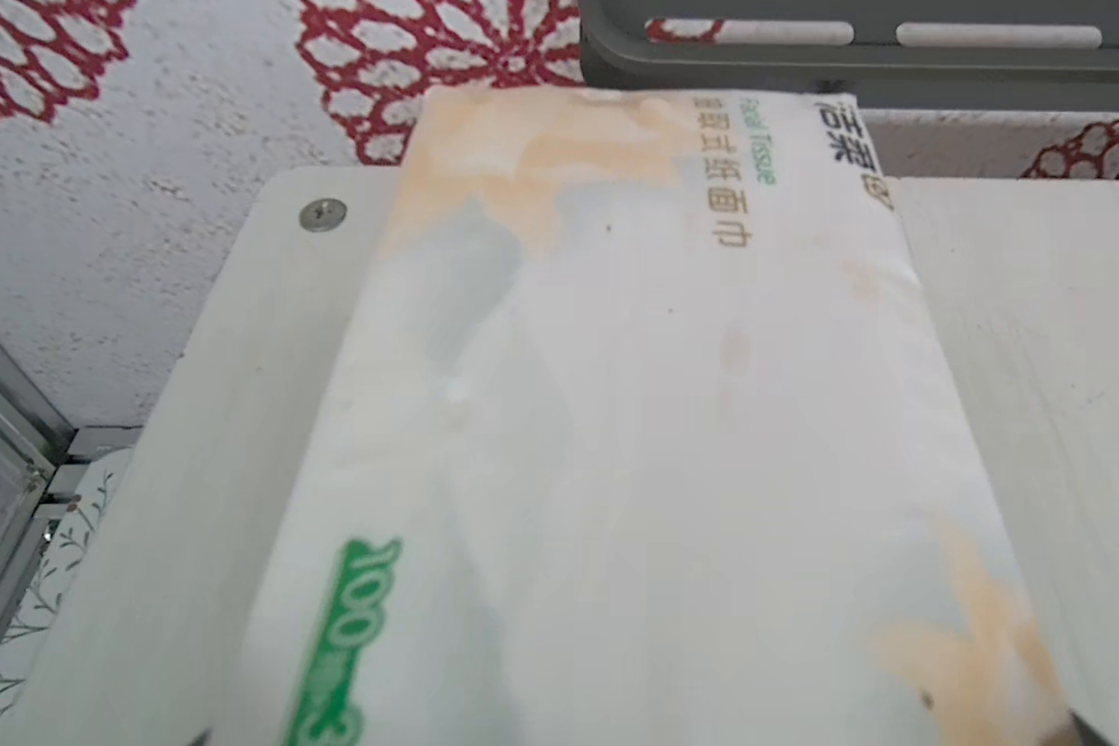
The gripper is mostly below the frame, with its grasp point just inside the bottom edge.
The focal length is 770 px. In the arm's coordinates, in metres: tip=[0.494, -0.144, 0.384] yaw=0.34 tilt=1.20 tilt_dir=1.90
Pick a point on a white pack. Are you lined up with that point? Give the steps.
White pack: pixel (632, 401)
Where the gripper would land if lowered vertically: (666, 741)
Offset right in the picture ≈ -0.005 m
Offset up in the picture ≈ 0.028 m
Picture right, in the arm's axes = (cos(yaw), sin(yaw)) = (cos(0.34), sin(0.34)) = (0.943, 0.333)
Picture up, in the arm's axes = (-sin(yaw), cos(yaw)) = (-0.333, 0.943)
Move = offset right * picture right + offset up * picture up = -0.005 * (0.943, 0.333) + 0.028 * (-0.333, 0.943) = (-0.014, 0.025) m
Goal = tip + move = (0.494, -0.144) + (-0.014, 0.025) = (0.480, -0.119) m
Distance to move = sqrt((-0.014)^2 + 0.025^2) = 0.029 m
Lined up (within 0.02 m)? 0.029 >= 0.02, so no
